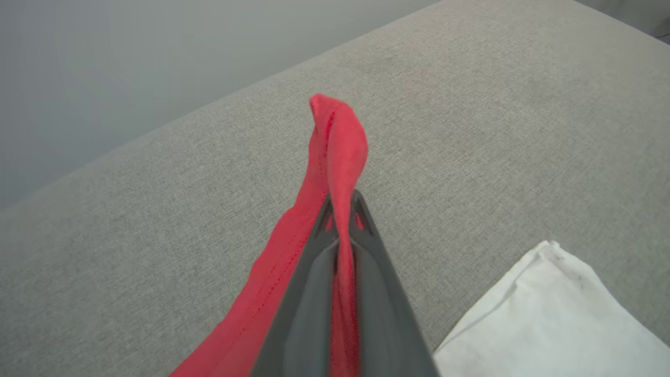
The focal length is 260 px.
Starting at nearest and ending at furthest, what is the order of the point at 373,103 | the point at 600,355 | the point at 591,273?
the point at 600,355, the point at 591,273, the point at 373,103

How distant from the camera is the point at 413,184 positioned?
0.556 feet

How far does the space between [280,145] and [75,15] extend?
290 mm

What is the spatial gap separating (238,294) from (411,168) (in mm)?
131

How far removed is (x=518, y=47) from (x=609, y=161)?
143mm

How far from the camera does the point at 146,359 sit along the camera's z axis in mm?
121

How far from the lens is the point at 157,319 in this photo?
13.0cm

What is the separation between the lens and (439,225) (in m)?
0.155

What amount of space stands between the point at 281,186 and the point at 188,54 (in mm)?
299

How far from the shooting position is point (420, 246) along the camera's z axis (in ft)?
0.486

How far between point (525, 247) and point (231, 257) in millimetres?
172

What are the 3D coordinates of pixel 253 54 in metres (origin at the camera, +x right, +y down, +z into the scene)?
(-0.125, -0.193, 0.390)

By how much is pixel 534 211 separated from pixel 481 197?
34 millimetres

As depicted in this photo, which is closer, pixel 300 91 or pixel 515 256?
pixel 515 256

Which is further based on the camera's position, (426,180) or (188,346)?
(426,180)

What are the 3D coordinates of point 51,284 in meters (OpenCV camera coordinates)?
(-0.167, 0.062, 0.140)

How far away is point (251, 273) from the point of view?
141mm

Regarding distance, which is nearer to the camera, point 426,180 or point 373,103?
point 426,180

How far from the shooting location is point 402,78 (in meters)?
0.229

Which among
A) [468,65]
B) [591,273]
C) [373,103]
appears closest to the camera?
[591,273]

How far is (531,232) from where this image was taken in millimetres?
153

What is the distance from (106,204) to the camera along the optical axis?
169mm

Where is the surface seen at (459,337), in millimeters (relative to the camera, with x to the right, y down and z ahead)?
(62, 79, 125)
